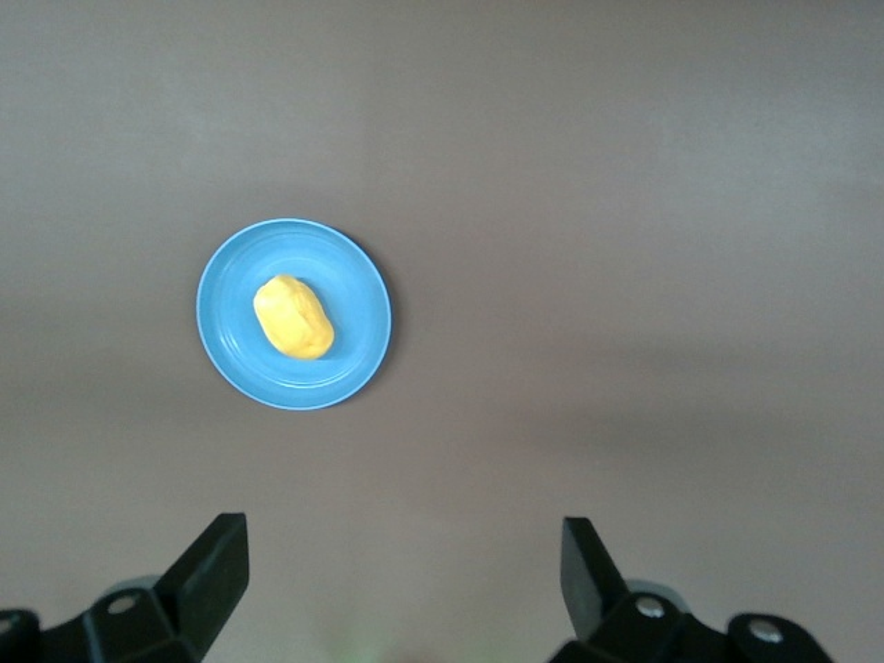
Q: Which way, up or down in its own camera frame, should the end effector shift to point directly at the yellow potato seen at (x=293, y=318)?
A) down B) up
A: B
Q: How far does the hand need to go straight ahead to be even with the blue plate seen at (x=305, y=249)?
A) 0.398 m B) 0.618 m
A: A
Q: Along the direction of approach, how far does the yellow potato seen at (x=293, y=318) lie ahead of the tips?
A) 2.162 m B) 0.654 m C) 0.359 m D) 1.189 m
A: C
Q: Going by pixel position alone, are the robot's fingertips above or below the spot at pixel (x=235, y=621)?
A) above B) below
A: A
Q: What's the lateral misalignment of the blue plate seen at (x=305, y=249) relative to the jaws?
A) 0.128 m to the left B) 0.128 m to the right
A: A
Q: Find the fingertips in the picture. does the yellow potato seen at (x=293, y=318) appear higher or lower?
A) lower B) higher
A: B
